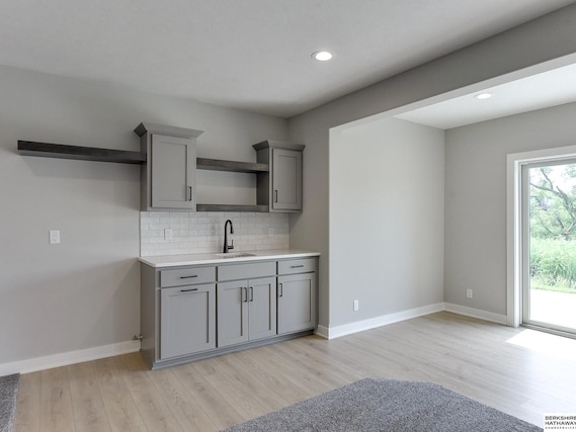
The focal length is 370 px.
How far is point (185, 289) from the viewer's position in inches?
132

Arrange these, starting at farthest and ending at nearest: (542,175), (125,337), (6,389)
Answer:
1. (542,175)
2. (125,337)
3. (6,389)

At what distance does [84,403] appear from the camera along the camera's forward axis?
2.67m

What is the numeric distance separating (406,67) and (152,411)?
3269mm

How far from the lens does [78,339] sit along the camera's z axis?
3.43 meters

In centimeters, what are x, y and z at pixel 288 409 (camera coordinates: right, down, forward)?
(0, 132, 254)

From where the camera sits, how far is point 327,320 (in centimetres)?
412

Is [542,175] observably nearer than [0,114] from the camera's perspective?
No

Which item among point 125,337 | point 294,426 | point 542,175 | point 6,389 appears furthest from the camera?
point 542,175

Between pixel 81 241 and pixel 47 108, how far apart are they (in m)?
1.22

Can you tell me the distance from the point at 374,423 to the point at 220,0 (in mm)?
2694

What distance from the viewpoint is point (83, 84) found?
11.4 feet

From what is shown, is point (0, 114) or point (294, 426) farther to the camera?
point (0, 114)

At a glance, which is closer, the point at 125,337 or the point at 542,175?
the point at 125,337

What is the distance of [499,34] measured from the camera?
2.52 metres

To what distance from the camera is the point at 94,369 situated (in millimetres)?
3244

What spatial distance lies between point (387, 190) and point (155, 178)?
2784 millimetres

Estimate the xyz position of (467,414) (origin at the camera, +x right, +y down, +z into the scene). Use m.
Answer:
(1.15, 1.28, 2.38)

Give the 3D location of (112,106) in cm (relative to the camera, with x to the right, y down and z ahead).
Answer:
(-170, -106, 362)

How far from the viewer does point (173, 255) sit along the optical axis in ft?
12.7

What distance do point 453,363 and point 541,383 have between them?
0.67m

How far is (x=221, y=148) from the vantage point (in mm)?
4232

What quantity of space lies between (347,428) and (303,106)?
10.7 feet
